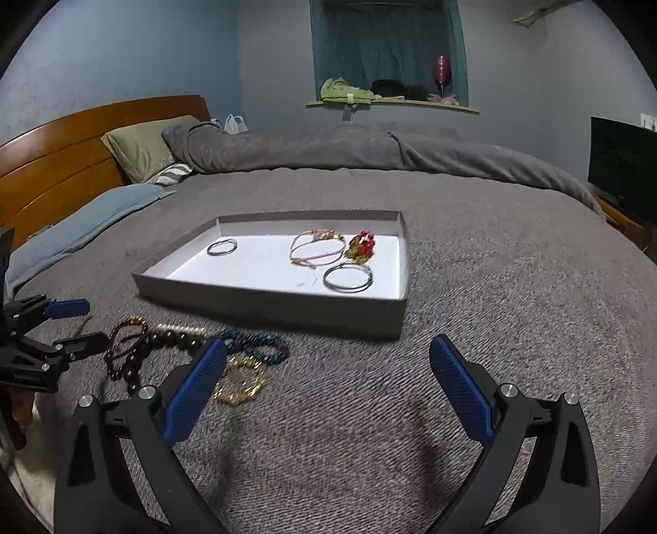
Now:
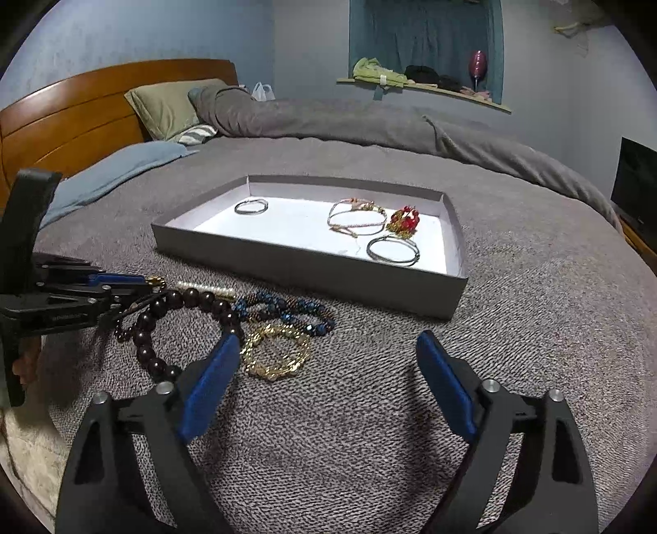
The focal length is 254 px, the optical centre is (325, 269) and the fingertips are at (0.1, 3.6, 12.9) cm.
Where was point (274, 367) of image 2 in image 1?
[237, 393]
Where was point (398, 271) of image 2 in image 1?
[344, 300]
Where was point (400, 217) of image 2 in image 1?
[358, 242]
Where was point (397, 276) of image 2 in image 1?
[344, 304]
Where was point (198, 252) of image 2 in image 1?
[174, 298]
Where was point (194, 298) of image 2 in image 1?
[171, 339]
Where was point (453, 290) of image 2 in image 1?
[393, 312]
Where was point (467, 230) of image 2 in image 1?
[426, 245]
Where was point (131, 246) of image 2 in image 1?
[116, 292]
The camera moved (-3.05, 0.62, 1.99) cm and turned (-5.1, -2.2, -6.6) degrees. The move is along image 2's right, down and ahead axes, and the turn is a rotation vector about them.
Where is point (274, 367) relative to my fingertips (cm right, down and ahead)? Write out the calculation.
Match in image 1: (237, 393)
Lens distortion: too large to triangulate
Estimated depth ≈ 13.0 cm
Right of the camera ≈ -2.8 cm
Down from the camera ≈ 5.4 cm
From the fingertips = (right, down, depth) − fingertips = (-2.8, 5.4, 13.0) − (0.1, 3.6, 12.9) = (-2.9, 1.8, 0.1) cm
Would closing now pinch that exact spot? maybe
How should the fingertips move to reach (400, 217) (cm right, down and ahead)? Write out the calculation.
Match in image 1: (358, 242)
Lens distortion: too large to triangulate
Estimated depth ≈ 27.1 cm
Right of the camera ≈ 8.5 cm
Down from the camera ≈ -5.9 cm
From the fingertips = (right, down, depth) − fingertips = (8.5, -5.9, 27.1) − (0.1, 3.6, 12.9) = (8.4, -9.5, 14.2) cm
Would closing now pinch that exact spot? no
